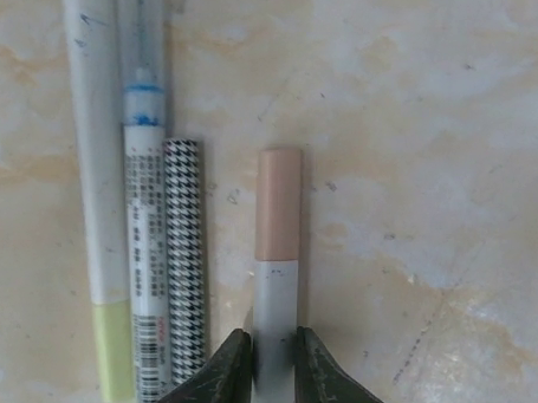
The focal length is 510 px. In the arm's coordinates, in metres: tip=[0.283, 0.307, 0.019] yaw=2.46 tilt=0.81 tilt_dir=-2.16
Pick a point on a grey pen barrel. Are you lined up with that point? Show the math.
Grey pen barrel: at (188, 320)
Going straight down, the gripper lands at: (274, 342)
Offset right in the image ≈ -0.025 m
Offset up in the image ≈ 0.005 m
Image right, in the arm's axes = (cos(yaw), sin(yaw)) = (cos(2.46), sin(2.46)) = (-0.777, 0.630)
Image up, in the arm's axes = (-sin(yaw), cos(yaw)) = (-0.630, -0.777)
Move = offset right × image right + offset up × image up = -0.025 × (-0.777, 0.630) + 0.005 × (-0.630, -0.777) = (0.016, -0.020) m
New position = tip + move = (0.283, 0.307) + (0.016, -0.020) = (0.299, 0.287) m
Distance to move = √(0.016² + (-0.020)²) = 0.026 m
Lined up (within 0.02 m)? 0.026 ≥ 0.02, so no
